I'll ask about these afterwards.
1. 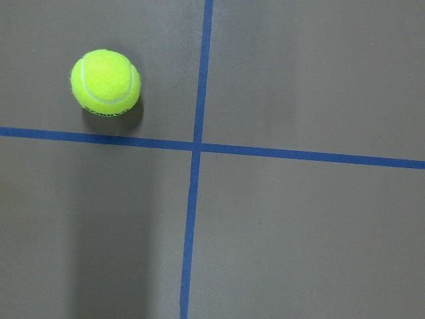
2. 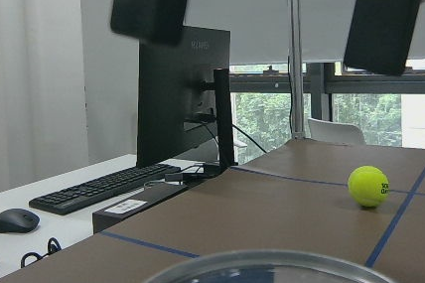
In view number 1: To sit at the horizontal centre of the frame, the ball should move right.
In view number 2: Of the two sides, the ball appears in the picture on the right.
